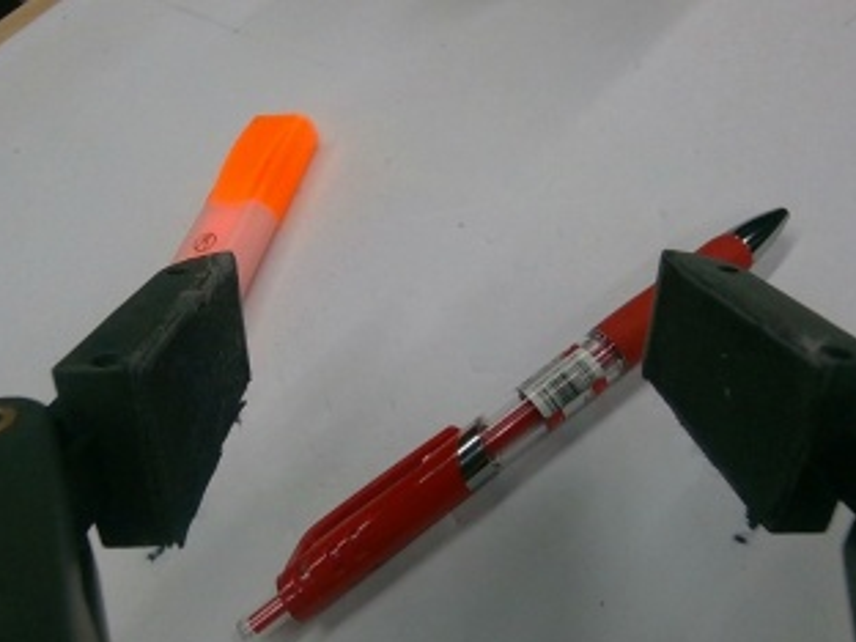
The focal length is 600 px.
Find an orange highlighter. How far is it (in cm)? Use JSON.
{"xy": [264, 165], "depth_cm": 18.8}
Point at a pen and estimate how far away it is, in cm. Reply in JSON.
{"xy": [432, 481], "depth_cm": 12.4}
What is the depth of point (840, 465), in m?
0.074
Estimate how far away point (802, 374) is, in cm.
7.3
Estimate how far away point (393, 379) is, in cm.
15.0
